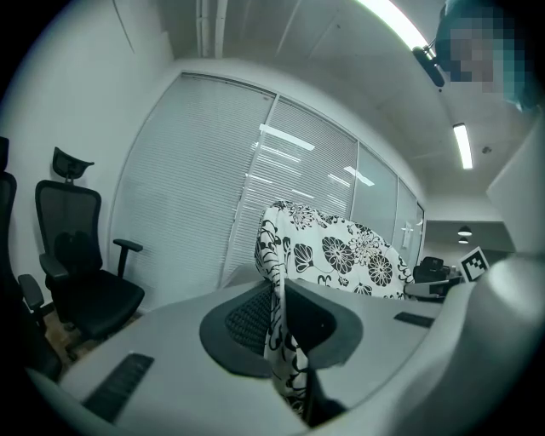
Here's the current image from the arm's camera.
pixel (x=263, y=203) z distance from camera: 13.9 inches.
